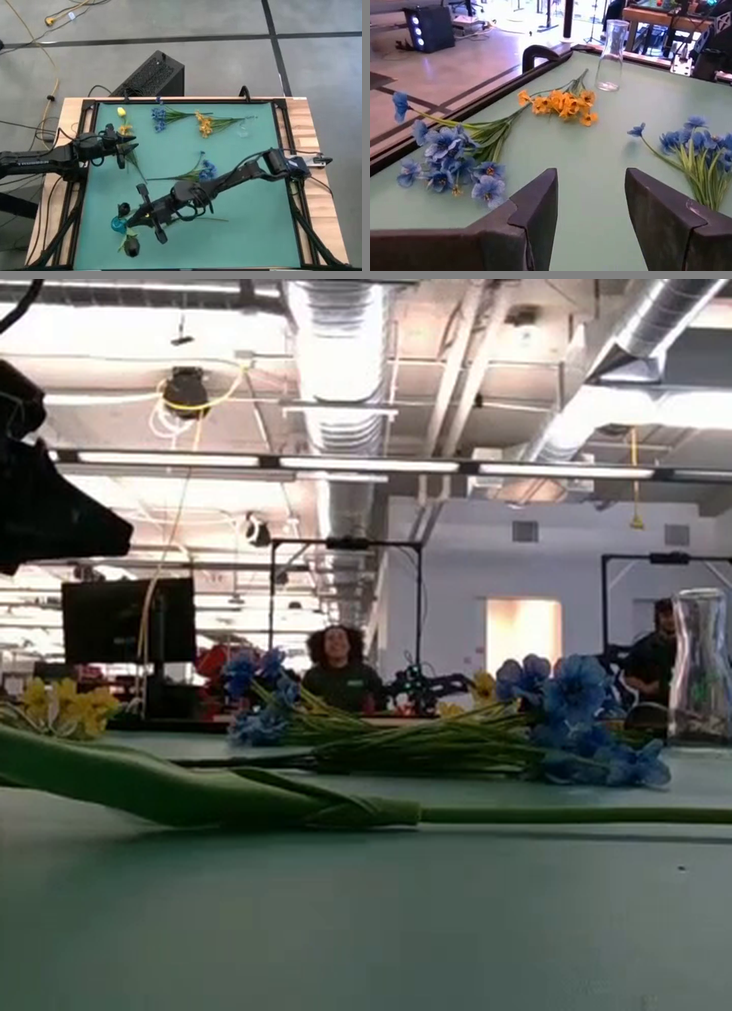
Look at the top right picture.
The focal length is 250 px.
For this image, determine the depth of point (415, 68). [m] ~2.72 m
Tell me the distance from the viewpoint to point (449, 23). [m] ~3.23 m
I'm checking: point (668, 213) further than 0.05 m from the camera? Yes
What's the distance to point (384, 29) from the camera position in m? ~3.05 m
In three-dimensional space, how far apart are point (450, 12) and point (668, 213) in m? ~3.73 m
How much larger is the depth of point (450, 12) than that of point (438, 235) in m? ~3.15 m
